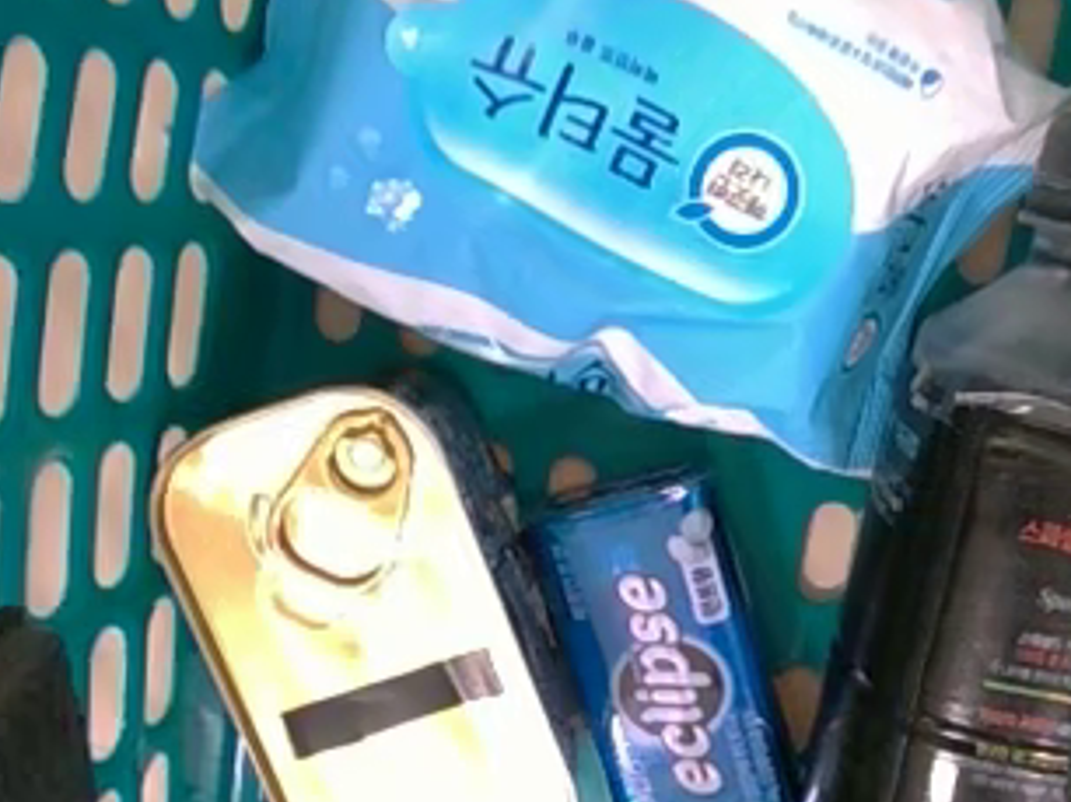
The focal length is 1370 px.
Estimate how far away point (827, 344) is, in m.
0.240
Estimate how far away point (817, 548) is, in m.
0.293
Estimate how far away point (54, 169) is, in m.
0.204
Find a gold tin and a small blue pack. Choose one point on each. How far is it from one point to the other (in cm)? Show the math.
Gold tin: at (313, 530), depth ≈ 24.6 cm
Small blue pack: at (649, 604), depth ≈ 27.2 cm
Offset in the image plane ≈ 6.2 cm
Depth offset = 27.2 - 24.6 = 2.6 cm
Distance = √(offset in the image plane² + depth offset²) = √(6.2² + 2.6²) = 6.7 cm
